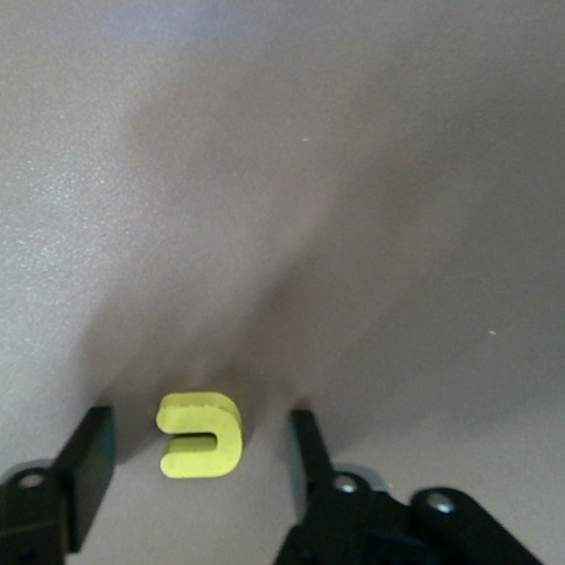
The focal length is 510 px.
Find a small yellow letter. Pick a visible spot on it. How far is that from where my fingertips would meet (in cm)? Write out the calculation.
Where the fingertips would meet: at (202, 436), depth ~ 16.4 cm
Small yellow letter: at (204, 420), depth ~ 14.9 cm
Ahead = object depth - fingertip depth = 14.9 - 16.4 = -1.5 cm
Right of the fingertips ~ 0.2 cm
Down from the fingertips ~ -1.0 cm
Total distance = sqrt(ahead**2 + right**2 + down**2) = sqrt((-1.5)**2 + 0.2**2 + (-1.0)**2) = 1.8 cm
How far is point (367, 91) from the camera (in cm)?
13.6
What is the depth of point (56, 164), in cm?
14.3
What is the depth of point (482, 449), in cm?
15.5
